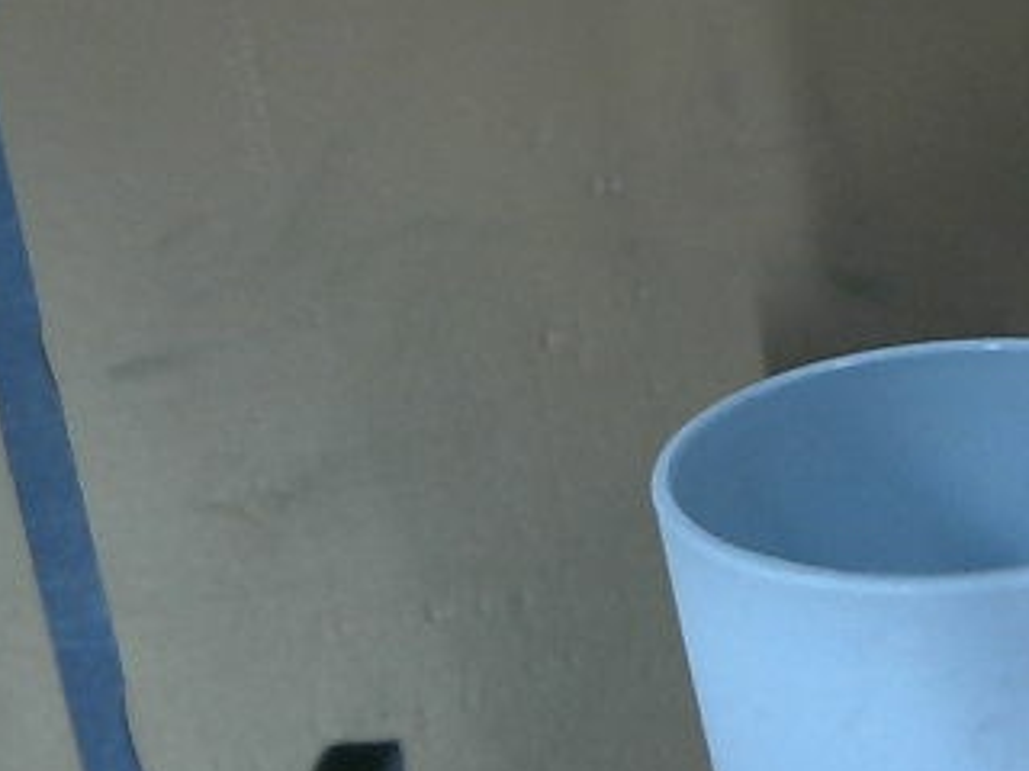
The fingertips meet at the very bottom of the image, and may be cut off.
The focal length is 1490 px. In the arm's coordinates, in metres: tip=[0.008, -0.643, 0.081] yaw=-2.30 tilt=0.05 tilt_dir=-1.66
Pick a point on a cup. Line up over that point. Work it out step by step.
Cup: pixel (975, 676)
Going straight down, the gripper lands at: (840, 723)
Offset right in the picture ≈ 0.015 m
Offset up in the picture ≈ 0.006 m
Picture right, in the arm's axes = (cos(yaw), sin(yaw)) = (cos(-2.30), sin(-2.30)) = (-0.666, -0.746)
Picture up, in the arm's axes = (-sin(yaw), cos(yaw)) = (0.746, -0.666)
Move = offset right × picture right + offset up × picture up = 0.015 × (-0.666, -0.746) + 0.006 × (0.746, -0.666) = (-0.006, -0.015) m
Goal = tip + move = (0.008, -0.643) + (-0.006, -0.015) = (0.002, -0.658) m
Distance to move = √((-0.006)² + (-0.015)²) = 0.016 m
Lined up before the move (within 0.02 m)? 0.016 < 0.02, so yes
